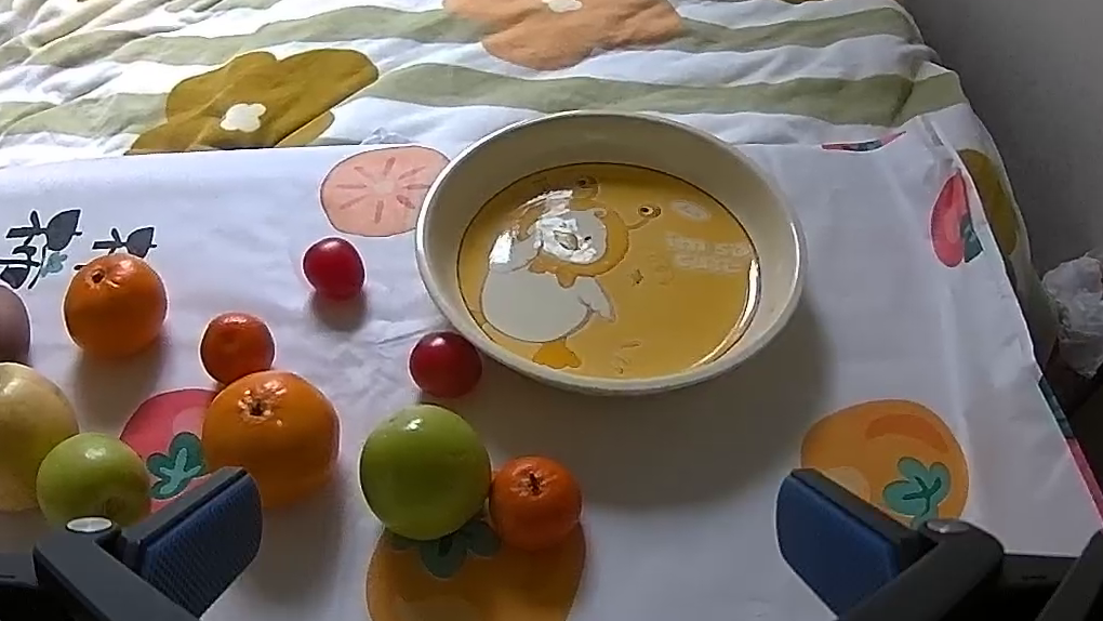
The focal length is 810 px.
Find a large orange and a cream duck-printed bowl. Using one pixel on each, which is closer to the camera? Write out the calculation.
Large orange: pixel (270, 423), depth ≈ 32.2 cm
Cream duck-printed bowl: pixel (600, 252), depth ≈ 43.7 cm
Comparison: 32.2 < 43.7
Closer to the camera: large orange
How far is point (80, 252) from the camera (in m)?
0.46
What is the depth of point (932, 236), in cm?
44.1
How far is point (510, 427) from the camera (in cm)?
37.3
